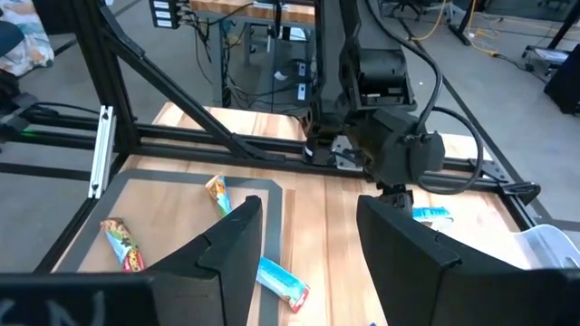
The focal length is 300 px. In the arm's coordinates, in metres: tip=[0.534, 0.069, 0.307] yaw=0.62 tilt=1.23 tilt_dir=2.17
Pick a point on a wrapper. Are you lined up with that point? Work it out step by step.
Wrapper: at (118, 234)
Spot straight below the gripper: below the image
Error right in the image ≈ -0.234 m
Error up in the image ≈ 0.175 m
Image right, in the arm's axes = (cos(yaw), sin(yaw)) = (cos(0.62), sin(0.62)) = (0.814, 0.581)
Image up, in the arm's axes = (-sin(yaw), cos(yaw)) = (-0.581, 0.814)
Move = error right * image right + error up * image up = -0.234 * (0.814, 0.581) + 0.175 * (-0.581, 0.814) = (-0.292, 0.006) m
New position = tip + move = (0.534, 0.069) + (-0.292, 0.006) = (0.242, 0.075) m
Distance to move = sqrt((-0.292)^2 + 0.006^2) = 0.292 m
Lined up (within 0.02 m)? 0.292 >= 0.02, so no
